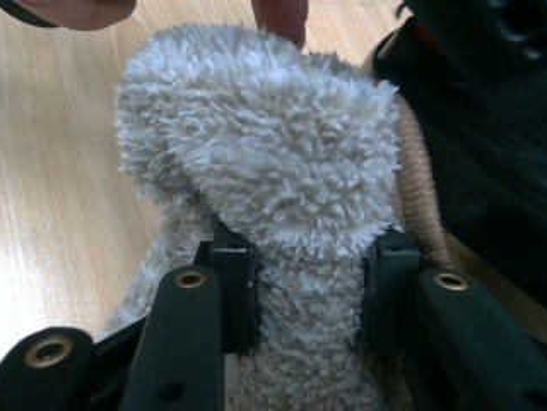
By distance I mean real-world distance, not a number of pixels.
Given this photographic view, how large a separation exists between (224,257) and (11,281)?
110 mm

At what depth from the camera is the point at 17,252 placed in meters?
0.144

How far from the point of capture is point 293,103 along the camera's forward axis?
8.0cm

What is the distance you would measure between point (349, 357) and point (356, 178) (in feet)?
0.139

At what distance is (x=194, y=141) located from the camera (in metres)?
0.086

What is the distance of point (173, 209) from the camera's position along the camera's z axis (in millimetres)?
105

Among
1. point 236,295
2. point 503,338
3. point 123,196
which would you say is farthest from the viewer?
point 123,196

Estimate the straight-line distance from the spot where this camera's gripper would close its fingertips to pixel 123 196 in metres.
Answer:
0.094

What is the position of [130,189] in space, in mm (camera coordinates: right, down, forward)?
(-67, -8, 172)

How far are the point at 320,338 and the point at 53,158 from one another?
146 mm

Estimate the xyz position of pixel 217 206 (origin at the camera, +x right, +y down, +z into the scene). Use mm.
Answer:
(-13, 0, 87)

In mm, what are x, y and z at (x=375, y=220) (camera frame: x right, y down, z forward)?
(23, 3, 86)

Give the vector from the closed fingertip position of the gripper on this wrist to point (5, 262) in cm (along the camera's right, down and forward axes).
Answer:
(-10.9, 1.6, 2.8)

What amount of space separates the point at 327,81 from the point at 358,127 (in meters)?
0.012

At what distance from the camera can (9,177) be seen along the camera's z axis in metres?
0.155

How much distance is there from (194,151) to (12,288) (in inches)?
4.15

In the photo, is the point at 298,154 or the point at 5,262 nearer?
the point at 298,154

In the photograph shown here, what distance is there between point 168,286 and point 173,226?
1.74 inches

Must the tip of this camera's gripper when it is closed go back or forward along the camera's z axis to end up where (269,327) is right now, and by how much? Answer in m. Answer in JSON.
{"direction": "back", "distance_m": 0.025}

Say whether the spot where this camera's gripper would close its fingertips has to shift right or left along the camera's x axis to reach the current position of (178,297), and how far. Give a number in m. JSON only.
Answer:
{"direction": "left", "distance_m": 0.022}

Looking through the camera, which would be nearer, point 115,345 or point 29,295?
point 115,345

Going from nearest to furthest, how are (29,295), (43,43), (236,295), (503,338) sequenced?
(503,338)
(236,295)
(29,295)
(43,43)

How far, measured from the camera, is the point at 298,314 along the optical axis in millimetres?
86

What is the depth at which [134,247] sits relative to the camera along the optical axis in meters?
0.161

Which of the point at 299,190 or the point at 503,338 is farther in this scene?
the point at 299,190

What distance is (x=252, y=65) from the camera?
84 mm

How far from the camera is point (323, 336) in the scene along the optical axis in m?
0.086
